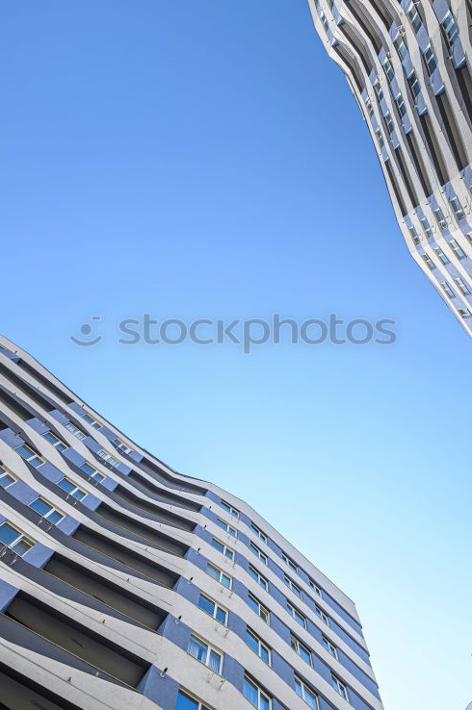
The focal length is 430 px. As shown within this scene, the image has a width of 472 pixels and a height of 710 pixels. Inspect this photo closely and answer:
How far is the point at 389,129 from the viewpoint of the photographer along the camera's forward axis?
35.3 meters

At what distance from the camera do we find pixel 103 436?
3315 centimetres

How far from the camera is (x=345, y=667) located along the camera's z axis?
24782 millimetres

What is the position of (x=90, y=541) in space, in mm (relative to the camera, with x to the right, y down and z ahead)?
(-7041, 8910, 21139)

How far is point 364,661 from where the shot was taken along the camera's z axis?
27.4 metres

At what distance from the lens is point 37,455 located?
23.7m

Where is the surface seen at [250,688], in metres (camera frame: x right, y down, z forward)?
(0.56, 12.75, 17.18)

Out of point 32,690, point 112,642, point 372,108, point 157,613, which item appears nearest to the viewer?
point 32,690

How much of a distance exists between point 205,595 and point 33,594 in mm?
7918

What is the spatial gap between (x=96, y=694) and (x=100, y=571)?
222 inches

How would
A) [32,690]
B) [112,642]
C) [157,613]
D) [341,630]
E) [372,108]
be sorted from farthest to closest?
[372,108] > [341,630] > [157,613] > [112,642] > [32,690]

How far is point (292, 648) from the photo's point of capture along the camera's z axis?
22036mm

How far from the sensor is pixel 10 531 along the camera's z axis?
17762 millimetres

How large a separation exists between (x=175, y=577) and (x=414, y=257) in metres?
33.9

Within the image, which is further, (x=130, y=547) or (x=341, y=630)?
(x=341, y=630)

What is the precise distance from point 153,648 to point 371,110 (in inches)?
1678

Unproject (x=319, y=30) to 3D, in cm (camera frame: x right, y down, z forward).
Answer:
(819, -3209, 4071)

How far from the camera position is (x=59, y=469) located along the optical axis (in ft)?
78.5

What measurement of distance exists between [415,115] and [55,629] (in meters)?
35.3

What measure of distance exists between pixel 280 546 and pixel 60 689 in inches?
878

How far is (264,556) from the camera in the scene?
95.3 ft

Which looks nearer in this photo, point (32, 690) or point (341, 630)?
point (32, 690)

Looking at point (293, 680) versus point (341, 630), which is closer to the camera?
point (293, 680)
